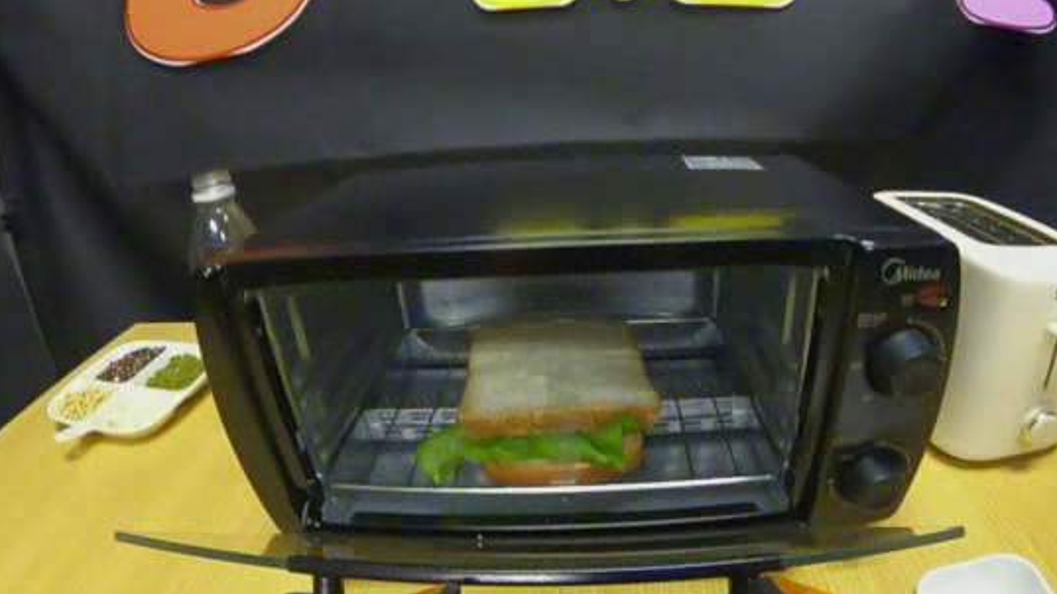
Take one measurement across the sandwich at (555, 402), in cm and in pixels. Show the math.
True span ≈ 9.7 cm
Opposite edges: (461, 402), (660, 402)
Span in the image = 660 - 461 = 199 px
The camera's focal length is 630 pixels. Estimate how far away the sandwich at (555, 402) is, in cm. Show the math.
Distance = focal length × true span / span in the image = 630 × 9.7 / 199 = 30.7 cm
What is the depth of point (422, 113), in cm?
55.8
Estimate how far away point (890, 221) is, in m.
0.234
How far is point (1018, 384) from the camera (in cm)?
30.9
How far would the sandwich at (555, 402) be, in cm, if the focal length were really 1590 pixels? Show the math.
Distance = focal length × true span / span in the image = 1590 × 9.7 / 199 = 77.5 cm
